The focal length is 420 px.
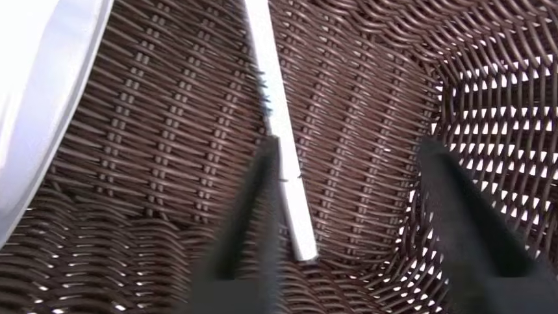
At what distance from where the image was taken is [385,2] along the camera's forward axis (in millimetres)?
209

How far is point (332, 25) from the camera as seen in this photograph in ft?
0.743

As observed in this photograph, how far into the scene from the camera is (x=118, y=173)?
190mm

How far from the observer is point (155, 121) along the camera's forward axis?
19.5 centimetres

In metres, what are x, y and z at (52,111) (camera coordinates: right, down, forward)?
(-0.089, -0.018, 0.174)

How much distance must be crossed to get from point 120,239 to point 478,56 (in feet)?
0.663

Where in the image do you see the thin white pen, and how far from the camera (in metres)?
[278,117], 0.209 metres

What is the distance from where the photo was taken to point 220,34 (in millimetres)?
205

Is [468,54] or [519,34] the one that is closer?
[519,34]

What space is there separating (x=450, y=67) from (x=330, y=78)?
77mm

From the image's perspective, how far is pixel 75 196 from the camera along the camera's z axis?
183 mm

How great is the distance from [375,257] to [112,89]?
166 millimetres

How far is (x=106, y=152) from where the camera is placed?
0.188 meters

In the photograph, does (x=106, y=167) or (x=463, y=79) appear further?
(x=463, y=79)

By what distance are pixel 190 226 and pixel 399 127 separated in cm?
13.3

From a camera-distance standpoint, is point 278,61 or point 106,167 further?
point 278,61

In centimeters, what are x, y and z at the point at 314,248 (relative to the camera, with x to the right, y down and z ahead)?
(1.9, 4.8, 21.9)

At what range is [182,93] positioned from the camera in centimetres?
19.9
